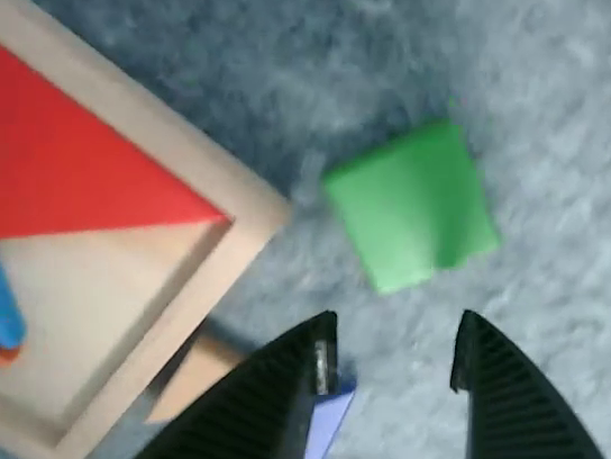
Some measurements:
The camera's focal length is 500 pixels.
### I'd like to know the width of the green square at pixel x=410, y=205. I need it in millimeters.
roughly 35mm

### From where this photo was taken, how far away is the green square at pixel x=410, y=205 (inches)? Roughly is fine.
roughly 5in

